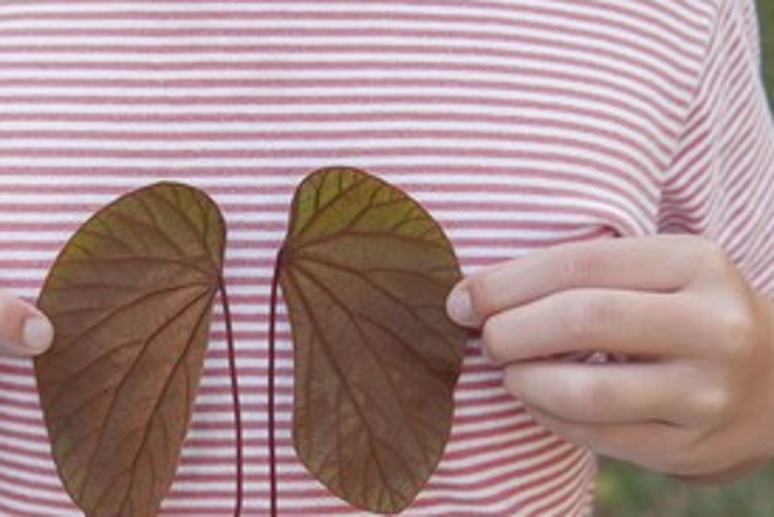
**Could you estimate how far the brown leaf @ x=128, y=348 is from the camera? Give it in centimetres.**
73.4 centimetres

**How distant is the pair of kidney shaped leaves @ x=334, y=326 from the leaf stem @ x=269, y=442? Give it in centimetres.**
4.4 centimetres

